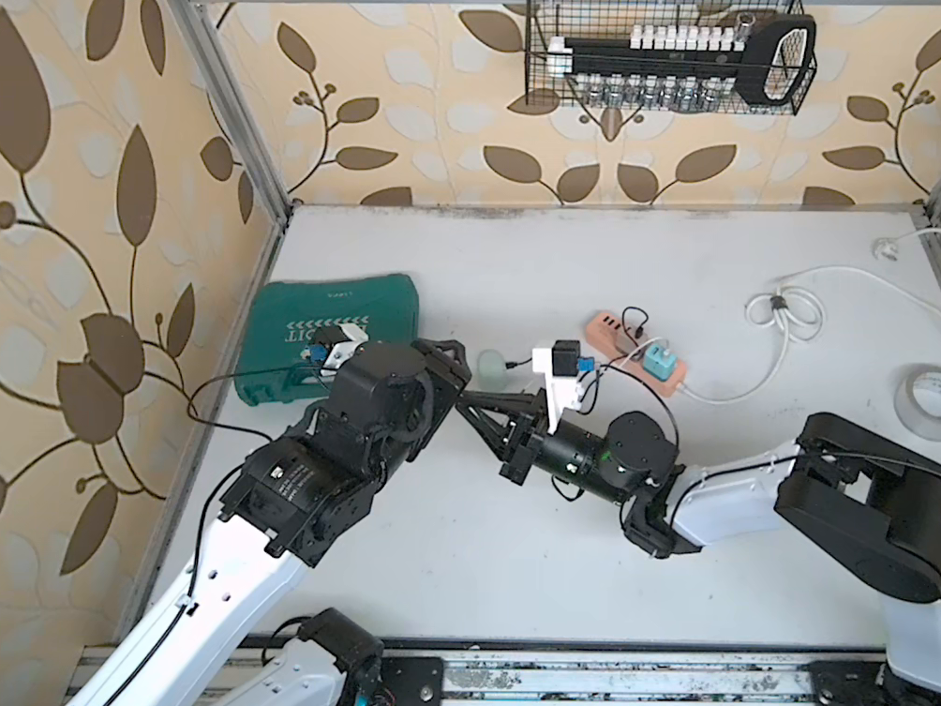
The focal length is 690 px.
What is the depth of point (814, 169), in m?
1.189
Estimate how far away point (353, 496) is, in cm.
50.2
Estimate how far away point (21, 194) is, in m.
0.696
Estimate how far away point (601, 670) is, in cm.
77.6
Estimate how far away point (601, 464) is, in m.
0.668
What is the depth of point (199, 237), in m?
1.030
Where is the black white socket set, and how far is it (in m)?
(764, 58), 0.848 m
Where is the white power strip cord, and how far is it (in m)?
(785, 313), 1.034 m
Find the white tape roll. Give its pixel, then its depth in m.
(936, 403), 0.974 m
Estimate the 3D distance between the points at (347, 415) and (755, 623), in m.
0.572
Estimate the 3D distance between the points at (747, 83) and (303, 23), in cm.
63.5
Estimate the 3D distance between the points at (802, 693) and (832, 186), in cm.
80.3
